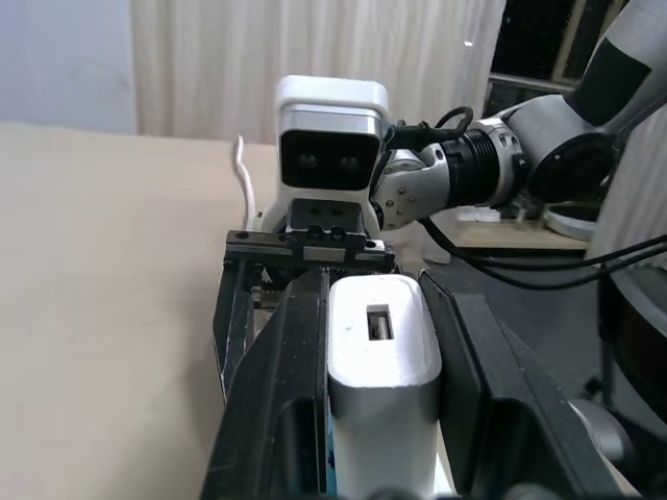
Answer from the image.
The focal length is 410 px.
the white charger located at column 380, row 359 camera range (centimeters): 7.7
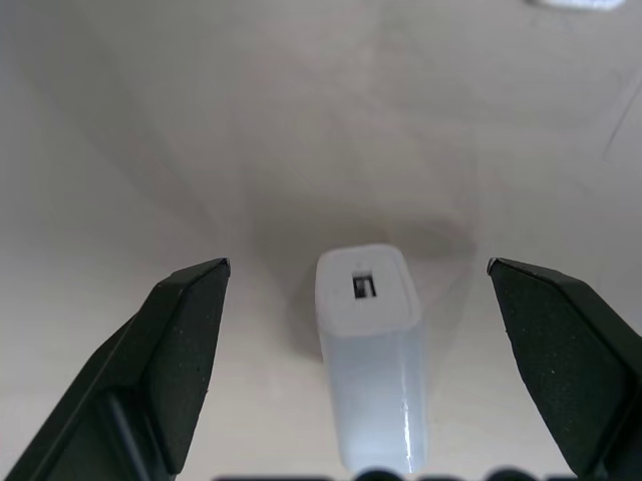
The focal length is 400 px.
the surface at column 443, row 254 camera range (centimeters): 10.8
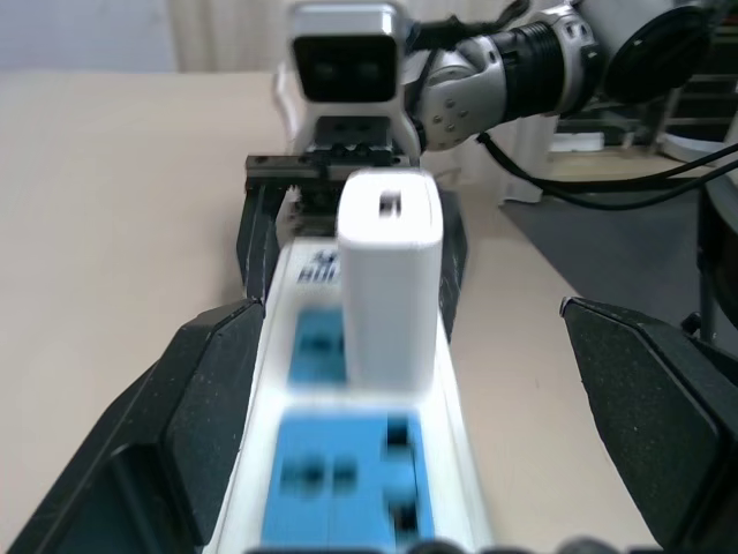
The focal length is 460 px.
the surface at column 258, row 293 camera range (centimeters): 16.8
